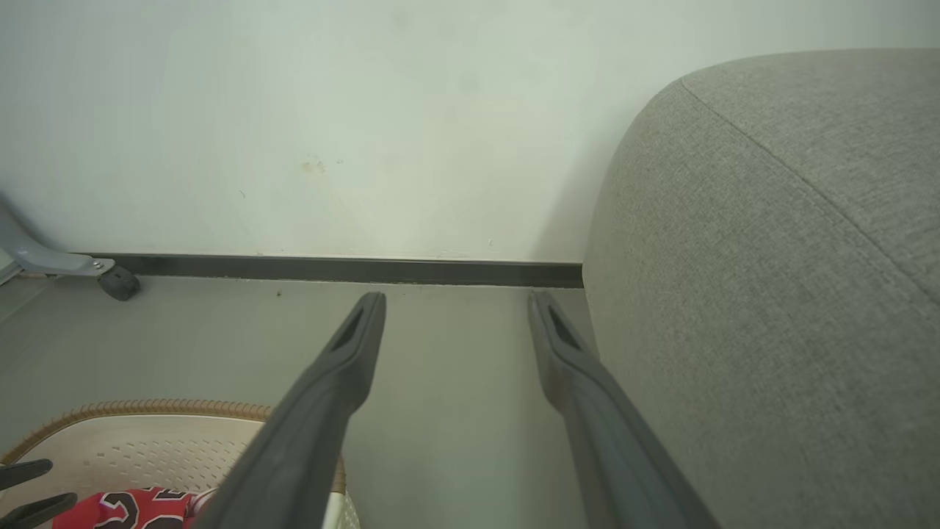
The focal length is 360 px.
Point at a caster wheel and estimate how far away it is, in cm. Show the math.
Location: (117, 283)
Endpoints: (108, 271), (133, 297)
Apparent size = sqrt((133 - 108)**2 + (297 - 271)**2) = 36 px
Actual size ~ 5.6 cm
Depth = focal length * actual size / apparent size = 360 * 5.6 / 36 = 56.0 cm
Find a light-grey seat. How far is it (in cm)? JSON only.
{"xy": [772, 258], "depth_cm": 14.6}
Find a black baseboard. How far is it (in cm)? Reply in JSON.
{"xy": [352, 270], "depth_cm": 58.5}
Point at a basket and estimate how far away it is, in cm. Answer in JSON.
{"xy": [146, 441], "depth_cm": 31.3}
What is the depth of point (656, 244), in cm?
23.2
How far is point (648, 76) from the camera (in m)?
0.354
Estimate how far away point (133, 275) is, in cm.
60.9
